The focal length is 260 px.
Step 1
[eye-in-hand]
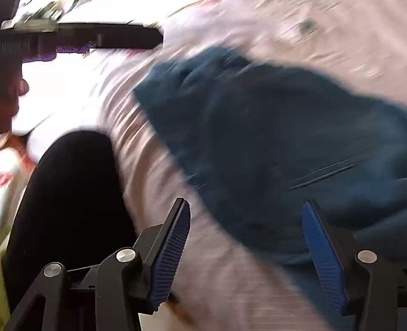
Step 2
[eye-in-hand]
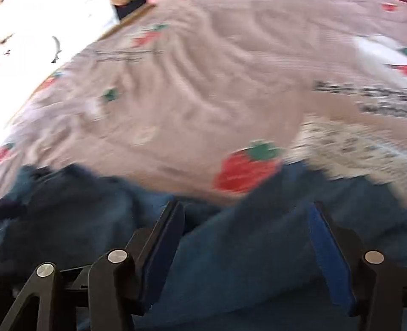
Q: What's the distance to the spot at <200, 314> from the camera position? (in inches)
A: 6.1 inches
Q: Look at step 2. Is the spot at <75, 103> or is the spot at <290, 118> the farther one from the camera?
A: the spot at <75, 103>
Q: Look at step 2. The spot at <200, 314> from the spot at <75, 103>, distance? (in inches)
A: 17.3 inches
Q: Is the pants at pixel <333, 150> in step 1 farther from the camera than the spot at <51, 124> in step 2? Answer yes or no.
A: no
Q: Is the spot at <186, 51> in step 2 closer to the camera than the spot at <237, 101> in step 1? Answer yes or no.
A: no
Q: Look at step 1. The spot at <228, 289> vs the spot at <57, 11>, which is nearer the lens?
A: the spot at <228, 289>
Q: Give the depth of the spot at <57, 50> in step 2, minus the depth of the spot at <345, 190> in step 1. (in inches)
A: 44.0 inches
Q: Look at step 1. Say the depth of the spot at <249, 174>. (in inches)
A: 6.8 inches
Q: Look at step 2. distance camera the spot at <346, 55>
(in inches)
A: 12.2 inches
